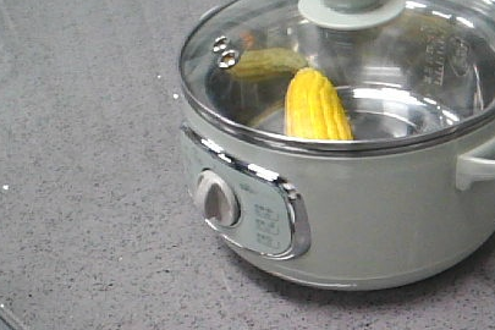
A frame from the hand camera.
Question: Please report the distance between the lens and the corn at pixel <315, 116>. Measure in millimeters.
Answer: Approximately 437 mm.

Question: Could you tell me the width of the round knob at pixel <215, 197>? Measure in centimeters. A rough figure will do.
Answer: Approximately 3 cm.

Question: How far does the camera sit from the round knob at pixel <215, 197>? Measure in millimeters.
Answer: Approximately 383 mm.

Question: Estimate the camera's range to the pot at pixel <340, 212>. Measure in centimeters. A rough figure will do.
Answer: Approximately 36 cm.

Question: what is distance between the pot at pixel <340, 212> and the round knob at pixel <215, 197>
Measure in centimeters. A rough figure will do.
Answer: Approximately 8 cm.

